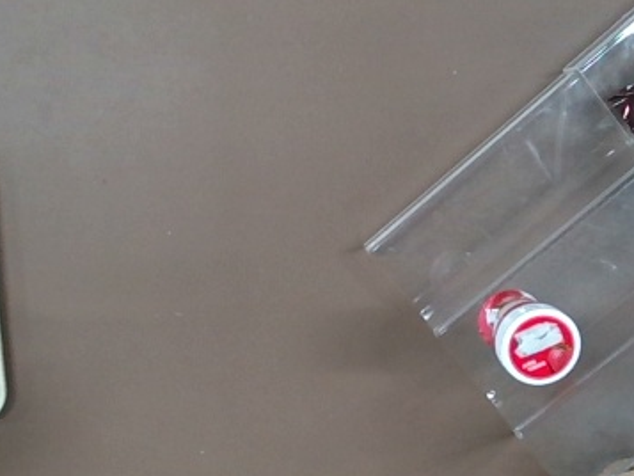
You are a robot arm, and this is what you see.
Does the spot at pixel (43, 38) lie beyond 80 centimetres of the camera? No
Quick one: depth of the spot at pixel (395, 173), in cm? 61 centimetres
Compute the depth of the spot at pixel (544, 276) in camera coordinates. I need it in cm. 61 centimetres
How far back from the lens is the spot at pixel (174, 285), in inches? 25 inches
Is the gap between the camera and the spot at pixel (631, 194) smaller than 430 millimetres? No
